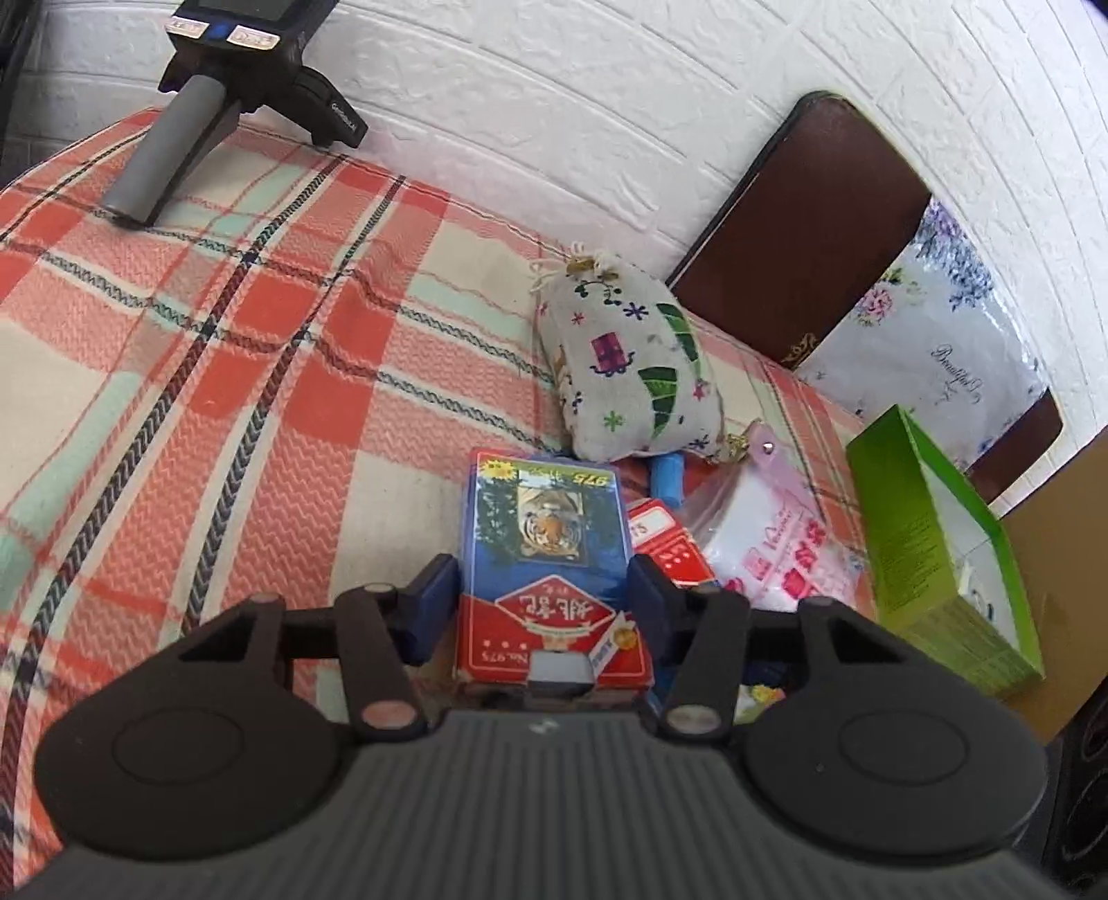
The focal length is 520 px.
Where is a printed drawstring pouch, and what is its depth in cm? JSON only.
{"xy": [629, 374], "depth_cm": 22.4}
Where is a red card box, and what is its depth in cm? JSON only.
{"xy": [667, 547], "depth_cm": 20.0}
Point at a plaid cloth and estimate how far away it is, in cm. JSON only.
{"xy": [229, 359], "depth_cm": 17.8}
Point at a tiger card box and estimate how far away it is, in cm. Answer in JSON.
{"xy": [546, 547], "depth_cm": 15.9}
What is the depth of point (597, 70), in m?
0.31
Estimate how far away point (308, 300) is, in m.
0.21
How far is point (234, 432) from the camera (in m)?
0.16
